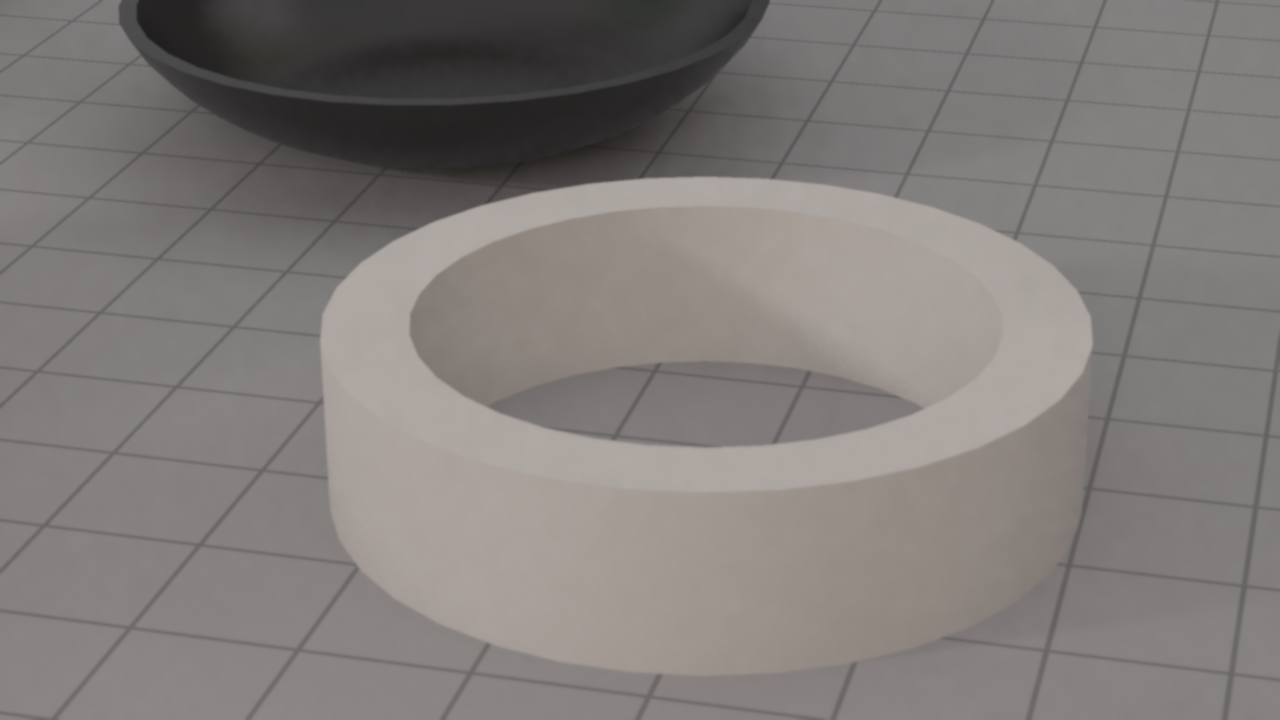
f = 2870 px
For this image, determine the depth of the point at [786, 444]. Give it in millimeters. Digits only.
334
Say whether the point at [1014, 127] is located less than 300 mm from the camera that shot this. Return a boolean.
false
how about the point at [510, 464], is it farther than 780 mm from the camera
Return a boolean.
false
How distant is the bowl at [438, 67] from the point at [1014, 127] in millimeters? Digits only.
104
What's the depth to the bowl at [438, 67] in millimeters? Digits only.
519
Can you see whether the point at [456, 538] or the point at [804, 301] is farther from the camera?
point at [804, 301]
